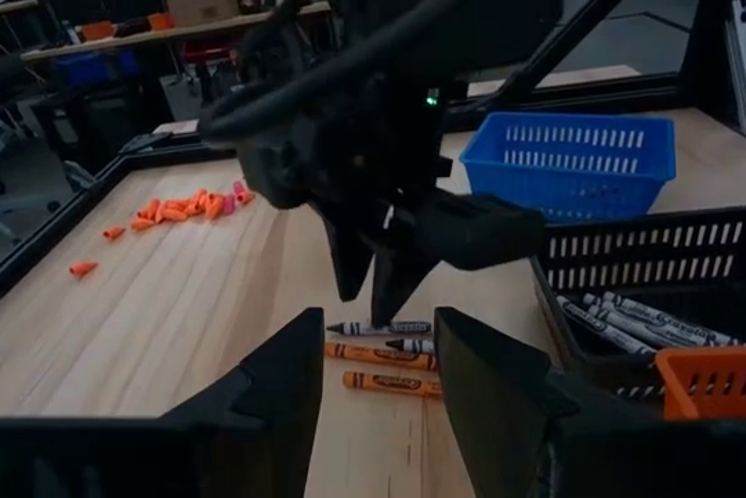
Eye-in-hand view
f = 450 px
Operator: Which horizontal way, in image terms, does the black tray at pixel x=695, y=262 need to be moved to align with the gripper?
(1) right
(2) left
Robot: (2)
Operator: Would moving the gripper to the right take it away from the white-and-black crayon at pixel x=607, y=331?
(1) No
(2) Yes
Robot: (1)
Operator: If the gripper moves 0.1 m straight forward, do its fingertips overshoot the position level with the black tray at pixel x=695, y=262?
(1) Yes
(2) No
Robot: (2)
